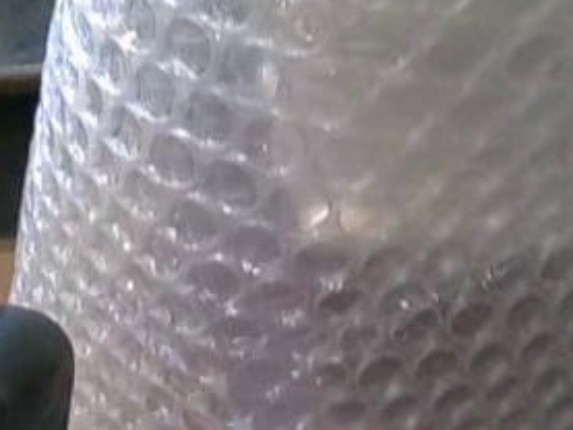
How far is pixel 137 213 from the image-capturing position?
138mm

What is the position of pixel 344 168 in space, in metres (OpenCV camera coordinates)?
(0.008, -0.007, 0.122)

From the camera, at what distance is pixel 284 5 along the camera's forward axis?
110mm

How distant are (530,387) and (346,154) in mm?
60

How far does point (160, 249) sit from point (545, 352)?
68 millimetres

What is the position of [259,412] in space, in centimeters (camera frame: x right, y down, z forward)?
(-0.5, 3.5, 14.8)

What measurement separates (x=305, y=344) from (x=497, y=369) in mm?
34

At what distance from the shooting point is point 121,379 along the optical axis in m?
0.155

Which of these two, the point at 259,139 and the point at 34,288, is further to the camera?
the point at 34,288

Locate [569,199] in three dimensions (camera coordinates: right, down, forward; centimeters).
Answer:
(4.3, -0.2, 13.0)

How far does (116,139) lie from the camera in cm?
13.4

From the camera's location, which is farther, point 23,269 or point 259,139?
point 23,269

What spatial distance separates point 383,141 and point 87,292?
65 millimetres

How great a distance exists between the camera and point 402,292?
0.434 ft

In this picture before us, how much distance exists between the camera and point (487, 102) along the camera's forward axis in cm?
11.6

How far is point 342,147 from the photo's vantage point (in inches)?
4.71

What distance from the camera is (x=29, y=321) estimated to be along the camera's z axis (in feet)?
0.298

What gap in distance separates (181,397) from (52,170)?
4.7 cm

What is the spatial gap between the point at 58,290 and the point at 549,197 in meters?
0.090

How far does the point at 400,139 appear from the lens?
0.389ft
